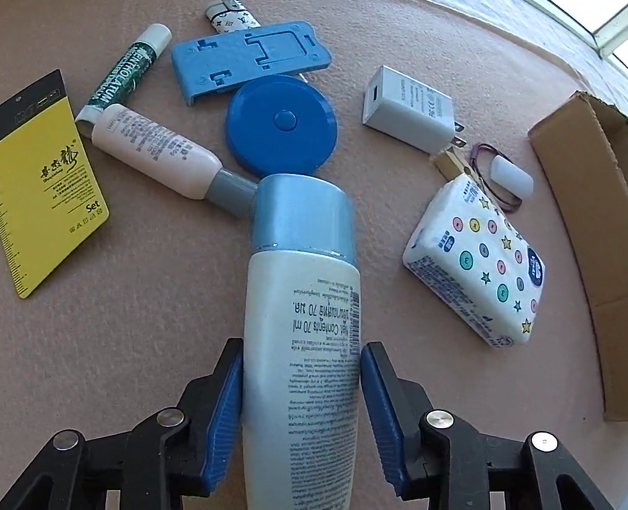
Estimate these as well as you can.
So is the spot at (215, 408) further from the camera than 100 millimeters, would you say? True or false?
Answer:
false
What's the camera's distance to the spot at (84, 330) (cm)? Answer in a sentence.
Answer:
Relative to the camera, the spot at (84, 330) sits at a depth of 11 centimeters.
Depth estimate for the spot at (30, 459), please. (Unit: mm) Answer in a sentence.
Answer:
From where the picture was taken, the spot at (30, 459) is about 86 millimeters away.
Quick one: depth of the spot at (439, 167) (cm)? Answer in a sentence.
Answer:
Relative to the camera, the spot at (439, 167) sits at a depth of 19 centimeters.
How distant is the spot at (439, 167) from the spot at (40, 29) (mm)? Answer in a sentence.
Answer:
The distance separating the spot at (40, 29) and the spot at (439, 167) is roughly 255 millimeters.
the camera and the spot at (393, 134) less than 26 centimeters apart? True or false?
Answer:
true
